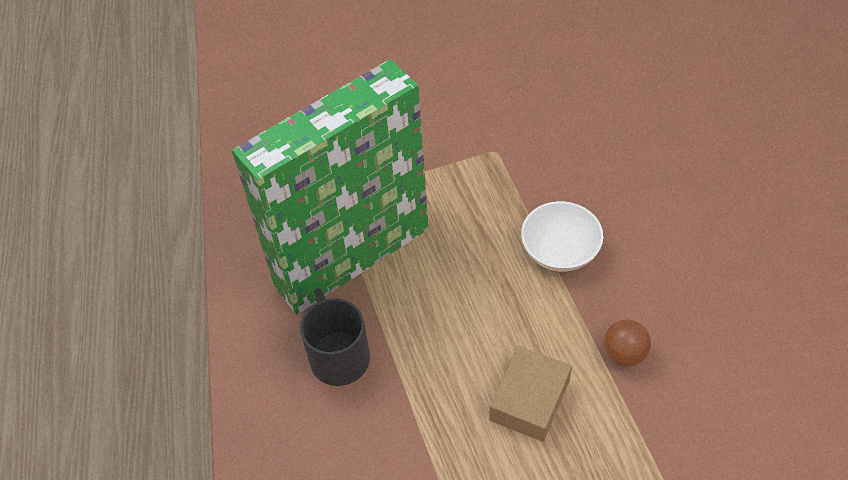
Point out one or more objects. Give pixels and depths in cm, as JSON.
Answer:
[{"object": "mug", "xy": [332, 335], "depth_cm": 128.3}, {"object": "box", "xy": [338, 184], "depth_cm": 117.2}]

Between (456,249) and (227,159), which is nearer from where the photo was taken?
(456,249)

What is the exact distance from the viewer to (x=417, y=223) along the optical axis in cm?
134.4

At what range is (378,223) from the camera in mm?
1283

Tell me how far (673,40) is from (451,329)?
0.609 metres

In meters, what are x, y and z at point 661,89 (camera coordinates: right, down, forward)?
(0.351, -0.222, 1.500)

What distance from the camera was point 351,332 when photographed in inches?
50.33

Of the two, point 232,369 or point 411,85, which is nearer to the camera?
point 411,85

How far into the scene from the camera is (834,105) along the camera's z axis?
146.7 centimetres

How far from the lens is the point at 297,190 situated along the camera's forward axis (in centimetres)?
113.1

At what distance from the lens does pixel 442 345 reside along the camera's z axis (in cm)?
127.1

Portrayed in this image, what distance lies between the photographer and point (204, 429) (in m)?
2.034

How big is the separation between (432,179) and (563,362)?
35.1 cm

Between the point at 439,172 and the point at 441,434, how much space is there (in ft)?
1.300

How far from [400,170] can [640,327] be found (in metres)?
0.345

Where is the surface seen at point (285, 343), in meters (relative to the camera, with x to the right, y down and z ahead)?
(-0.175, 0.131, 1.284)

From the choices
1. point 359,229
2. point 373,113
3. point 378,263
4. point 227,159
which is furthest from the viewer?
point 227,159

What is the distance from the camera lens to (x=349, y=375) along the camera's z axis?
1231 millimetres
